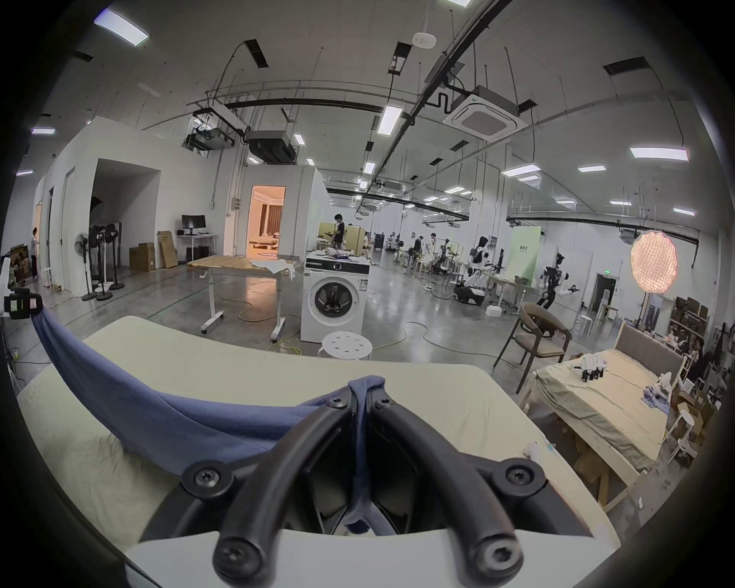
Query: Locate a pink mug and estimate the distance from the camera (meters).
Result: This photo doesn't show any pink mug.
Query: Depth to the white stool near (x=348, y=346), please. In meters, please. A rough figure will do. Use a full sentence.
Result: In camera coordinates, the white stool near (x=348, y=346) has a depth of 1.3 meters.
